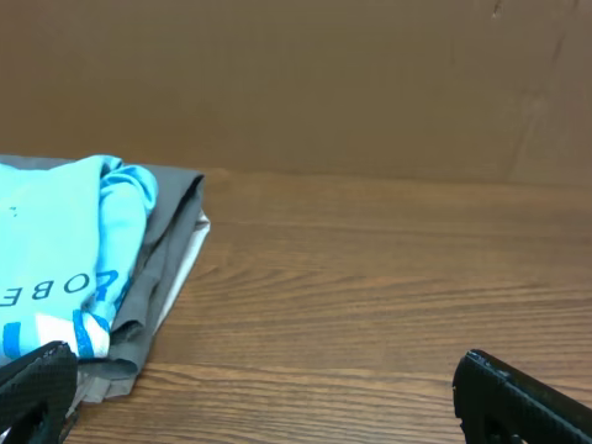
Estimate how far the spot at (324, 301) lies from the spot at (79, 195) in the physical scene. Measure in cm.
I'd say 22.3 centimetres.
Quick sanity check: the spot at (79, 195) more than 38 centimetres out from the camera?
nope
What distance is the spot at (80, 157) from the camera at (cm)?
The spot at (80, 157) sits about 58.8 centimetres away.
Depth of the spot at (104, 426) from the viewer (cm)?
The spot at (104, 426) sits about 24.3 centimetres away.
